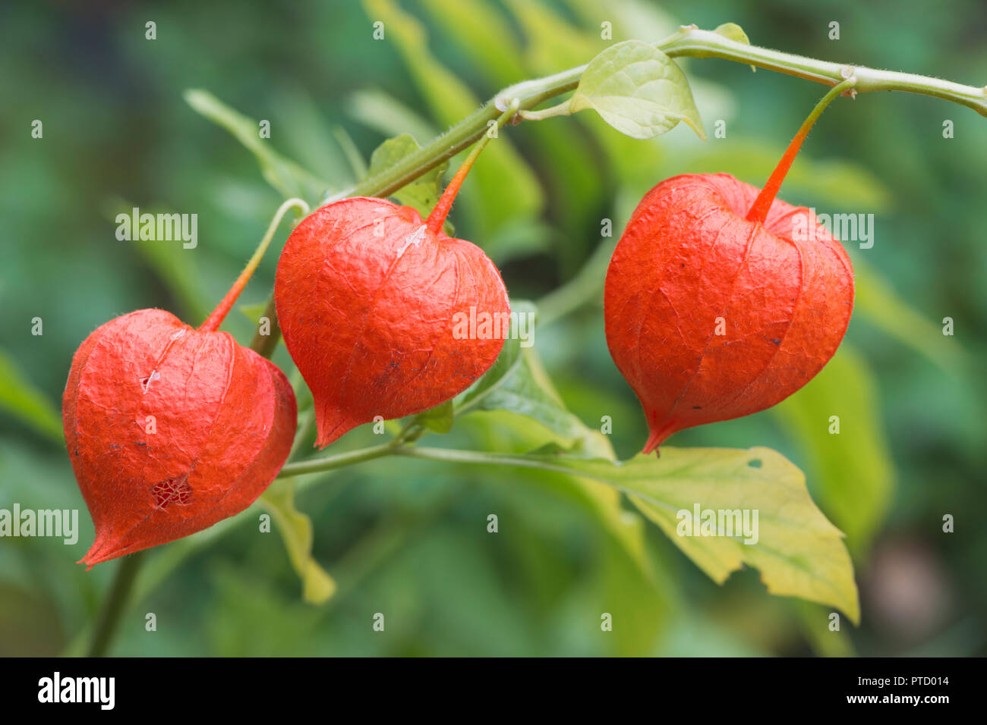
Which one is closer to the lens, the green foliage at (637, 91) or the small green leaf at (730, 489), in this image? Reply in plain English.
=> The green foliage, by the look of it.
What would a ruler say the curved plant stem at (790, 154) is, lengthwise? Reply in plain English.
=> Looks like 3.0 cm.
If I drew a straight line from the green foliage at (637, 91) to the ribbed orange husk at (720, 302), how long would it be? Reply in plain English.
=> I get 3.9 cm.
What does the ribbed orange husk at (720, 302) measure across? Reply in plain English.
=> Approximately 4.9 cm.
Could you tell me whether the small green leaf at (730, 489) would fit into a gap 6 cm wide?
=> Yes
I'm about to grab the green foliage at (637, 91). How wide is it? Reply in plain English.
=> About 1.6 cm, judging by the image.
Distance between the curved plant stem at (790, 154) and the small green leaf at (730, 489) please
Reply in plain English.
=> Around 7.3 cm.
